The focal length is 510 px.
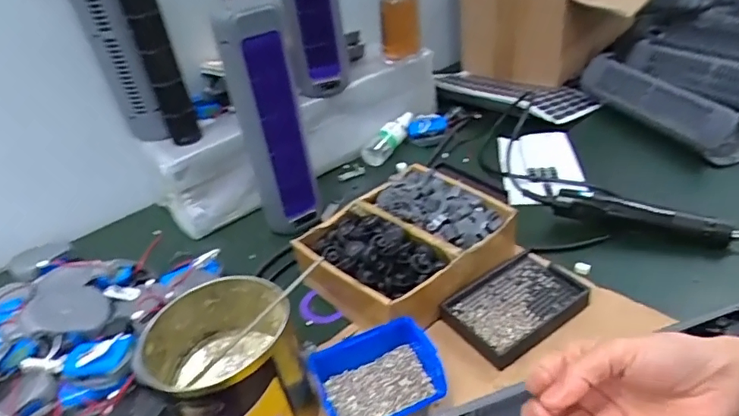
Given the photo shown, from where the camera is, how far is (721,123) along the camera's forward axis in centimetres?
75.2

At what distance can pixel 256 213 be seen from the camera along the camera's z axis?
0.736 meters

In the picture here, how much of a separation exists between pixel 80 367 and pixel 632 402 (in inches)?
18.91

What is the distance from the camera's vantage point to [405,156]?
0.877 metres

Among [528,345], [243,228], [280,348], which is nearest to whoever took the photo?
[280,348]

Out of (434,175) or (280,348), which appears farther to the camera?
(434,175)

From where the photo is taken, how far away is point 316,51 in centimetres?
81.5

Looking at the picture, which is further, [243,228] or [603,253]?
[243,228]

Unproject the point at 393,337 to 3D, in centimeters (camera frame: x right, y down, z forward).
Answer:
(2.3, 12.6, 49.3)

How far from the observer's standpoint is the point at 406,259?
539 millimetres

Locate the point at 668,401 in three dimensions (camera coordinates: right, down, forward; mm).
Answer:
(187, 121, 316)

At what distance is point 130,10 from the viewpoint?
62.3 centimetres

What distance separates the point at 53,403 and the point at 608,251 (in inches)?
24.98

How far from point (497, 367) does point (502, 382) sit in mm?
14

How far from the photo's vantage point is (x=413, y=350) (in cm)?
49.5

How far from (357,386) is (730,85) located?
2.813 ft

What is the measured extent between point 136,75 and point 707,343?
0.691 meters

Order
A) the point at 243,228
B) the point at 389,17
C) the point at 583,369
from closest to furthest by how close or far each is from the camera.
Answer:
the point at 583,369 → the point at 243,228 → the point at 389,17

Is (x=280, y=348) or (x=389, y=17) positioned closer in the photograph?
(x=280, y=348)

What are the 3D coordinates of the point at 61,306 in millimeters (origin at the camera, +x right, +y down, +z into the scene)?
(-328, 105, 538)

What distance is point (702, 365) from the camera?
0.307 m

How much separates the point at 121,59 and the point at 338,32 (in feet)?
1.000

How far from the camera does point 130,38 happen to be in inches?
25.27
